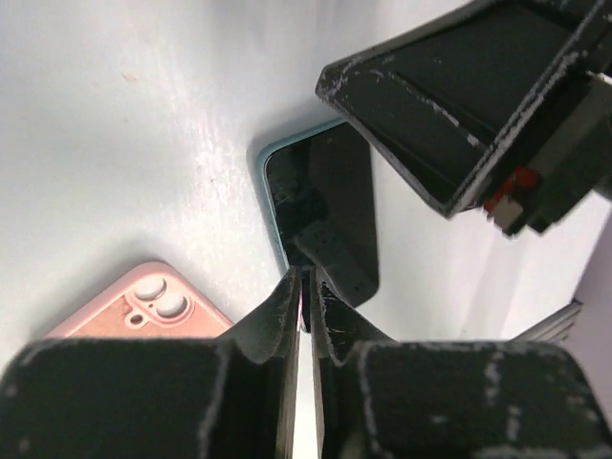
Is the surface at (342, 76) less than 25 cm from the camera? True or false?
=> True
Is the surface at (112, 35) less than 20 cm from the camera? True or false?
=> True
Is the surface at (152, 62) less than 7 cm from the camera? True or false?
=> False
Is the surface at (222, 165) less than 41 cm from the camera? True or false?
=> True
Is the surface at (150, 106) less than 40 cm from the camera? True or false?
=> True
